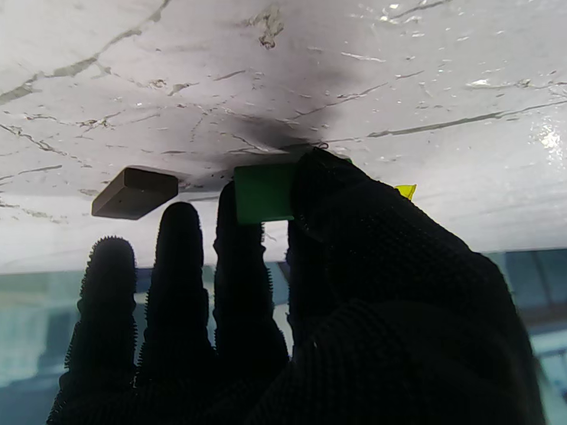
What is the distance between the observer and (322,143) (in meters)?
0.10

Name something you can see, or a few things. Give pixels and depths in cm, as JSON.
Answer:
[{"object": "green domino", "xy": [263, 192], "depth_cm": 9.8}, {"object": "brown domino", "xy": [135, 193], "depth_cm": 10.9}]

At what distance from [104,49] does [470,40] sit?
73 millimetres

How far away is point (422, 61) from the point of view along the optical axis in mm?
73

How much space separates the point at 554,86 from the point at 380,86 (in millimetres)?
49

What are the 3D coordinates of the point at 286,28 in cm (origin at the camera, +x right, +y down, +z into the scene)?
(0.0, -3.4, 6.0)

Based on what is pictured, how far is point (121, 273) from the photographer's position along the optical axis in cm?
10.5

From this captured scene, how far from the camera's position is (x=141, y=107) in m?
0.08

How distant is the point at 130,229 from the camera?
0.16 metres

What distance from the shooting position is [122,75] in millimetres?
66

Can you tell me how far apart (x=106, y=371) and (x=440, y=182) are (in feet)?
0.44

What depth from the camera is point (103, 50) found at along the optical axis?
0.06m

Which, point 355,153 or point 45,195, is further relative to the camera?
point 45,195

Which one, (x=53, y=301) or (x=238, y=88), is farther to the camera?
(x=53, y=301)

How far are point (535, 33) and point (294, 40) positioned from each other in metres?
0.05

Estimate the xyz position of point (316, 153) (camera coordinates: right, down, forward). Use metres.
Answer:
(0.010, -0.017, 0.096)

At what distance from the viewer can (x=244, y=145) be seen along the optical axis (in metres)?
0.10

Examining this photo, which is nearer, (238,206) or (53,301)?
(238,206)
